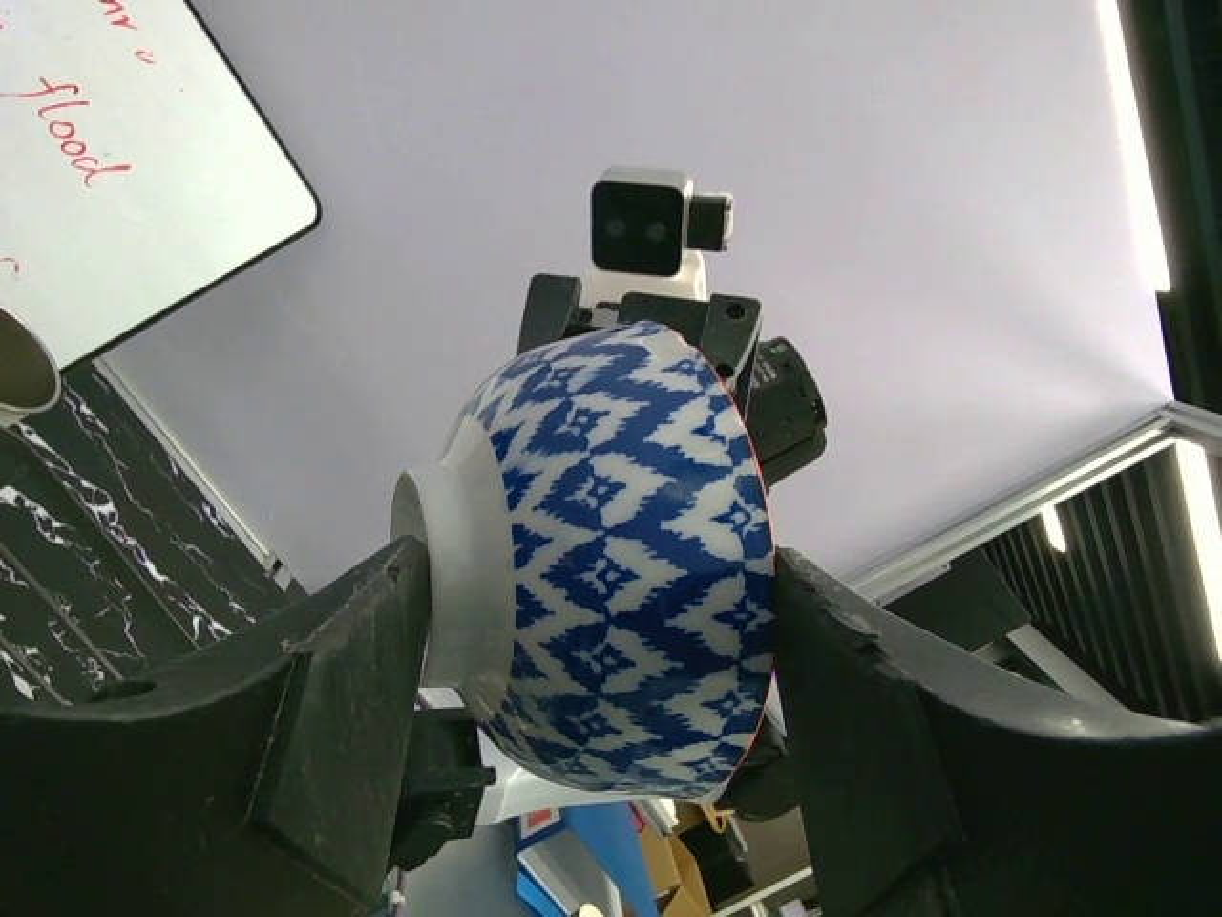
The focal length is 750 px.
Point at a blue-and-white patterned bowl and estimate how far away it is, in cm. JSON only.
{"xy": [631, 688], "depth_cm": 13.3}
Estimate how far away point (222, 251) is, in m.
0.594
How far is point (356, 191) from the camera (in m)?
0.677
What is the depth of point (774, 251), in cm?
74.0
